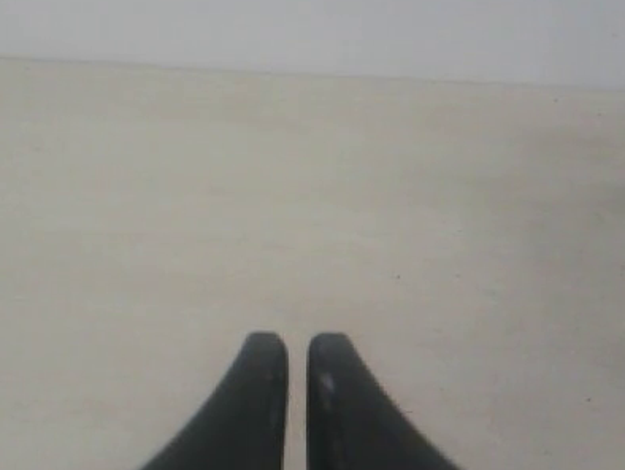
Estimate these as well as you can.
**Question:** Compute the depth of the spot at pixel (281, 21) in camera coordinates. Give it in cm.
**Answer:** I'd estimate 64.7 cm.

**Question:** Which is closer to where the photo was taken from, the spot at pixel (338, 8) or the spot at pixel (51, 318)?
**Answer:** The spot at pixel (51, 318) is in front.

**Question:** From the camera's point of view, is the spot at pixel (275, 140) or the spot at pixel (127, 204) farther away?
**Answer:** The spot at pixel (275, 140).

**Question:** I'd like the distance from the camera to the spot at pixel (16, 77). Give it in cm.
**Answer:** Approximately 64.5 cm.

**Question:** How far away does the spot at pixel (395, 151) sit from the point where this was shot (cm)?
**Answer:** Maybe 55.1 cm.

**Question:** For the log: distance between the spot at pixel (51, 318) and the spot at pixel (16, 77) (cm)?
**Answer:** The distance is about 32.9 cm.

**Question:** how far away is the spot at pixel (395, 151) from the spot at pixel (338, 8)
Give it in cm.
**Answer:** Straight line: 15.9 cm.

